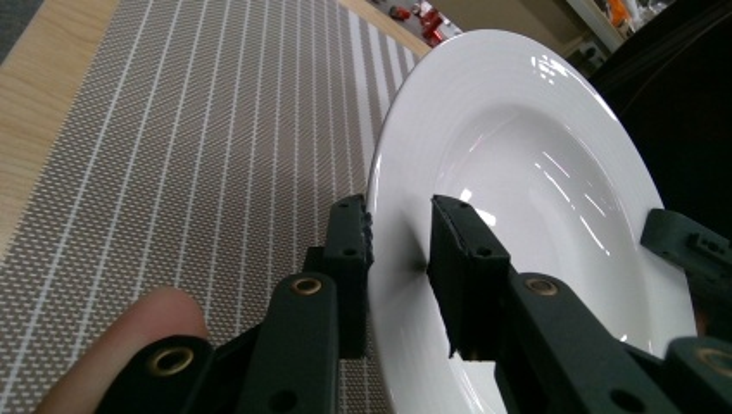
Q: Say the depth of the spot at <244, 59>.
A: 22.4 centimeters.
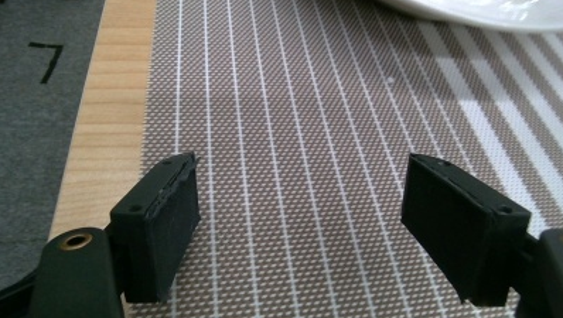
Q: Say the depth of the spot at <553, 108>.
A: 17.0 centimeters.
